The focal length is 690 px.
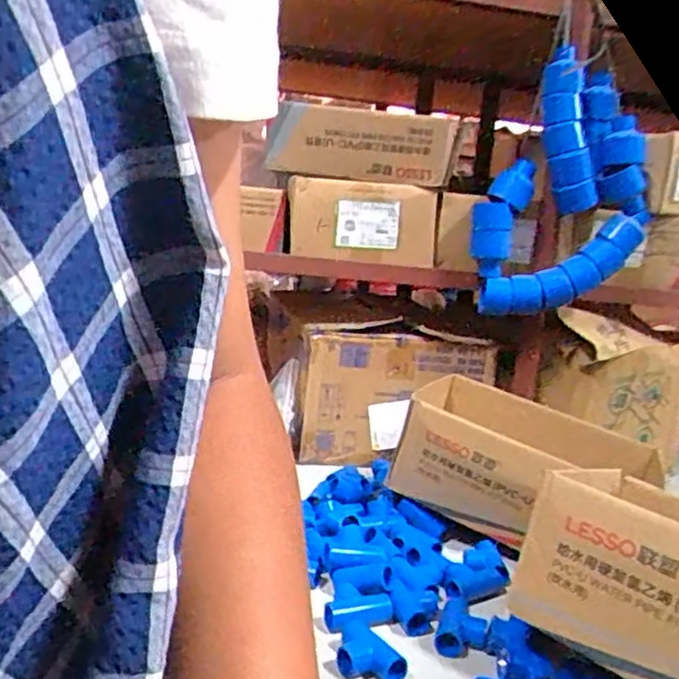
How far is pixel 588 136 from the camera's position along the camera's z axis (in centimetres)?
109.8

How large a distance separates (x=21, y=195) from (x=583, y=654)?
1.802ft

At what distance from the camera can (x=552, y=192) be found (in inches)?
43.31

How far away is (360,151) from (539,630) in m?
0.72

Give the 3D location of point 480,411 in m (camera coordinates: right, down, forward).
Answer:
(0.212, 0.108, 1.044)

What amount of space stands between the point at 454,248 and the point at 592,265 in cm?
21.1

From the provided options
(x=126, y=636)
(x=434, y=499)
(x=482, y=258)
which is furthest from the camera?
(x=482, y=258)

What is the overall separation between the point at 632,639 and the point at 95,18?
21.06 inches

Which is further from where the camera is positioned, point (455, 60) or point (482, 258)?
point (455, 60)

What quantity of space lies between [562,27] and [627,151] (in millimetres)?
248

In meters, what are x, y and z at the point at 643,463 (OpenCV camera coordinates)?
(0.428, 0.175, 0.978)

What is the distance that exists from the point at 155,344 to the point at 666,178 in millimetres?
1096

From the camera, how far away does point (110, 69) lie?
166 mm

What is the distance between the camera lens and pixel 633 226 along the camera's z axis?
1.06 m

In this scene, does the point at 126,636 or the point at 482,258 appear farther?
the point at 482,258

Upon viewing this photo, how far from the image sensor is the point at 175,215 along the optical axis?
18.8 centimetres

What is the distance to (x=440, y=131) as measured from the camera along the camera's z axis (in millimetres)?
1043

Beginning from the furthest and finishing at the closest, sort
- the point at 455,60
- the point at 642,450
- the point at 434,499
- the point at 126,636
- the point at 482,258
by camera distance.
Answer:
the point at 455,60 → the point at 482,258 → the point at 642,450 → the point at 434,499 → the point at 126,636

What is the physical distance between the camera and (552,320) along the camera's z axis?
47.25 inches

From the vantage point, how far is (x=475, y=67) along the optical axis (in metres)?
1.22

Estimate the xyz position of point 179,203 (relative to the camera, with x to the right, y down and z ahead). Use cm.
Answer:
(-4.3, -3.7, 18.6)

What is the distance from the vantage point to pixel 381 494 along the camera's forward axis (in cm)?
90.0

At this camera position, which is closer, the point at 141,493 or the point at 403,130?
the point at 141,493
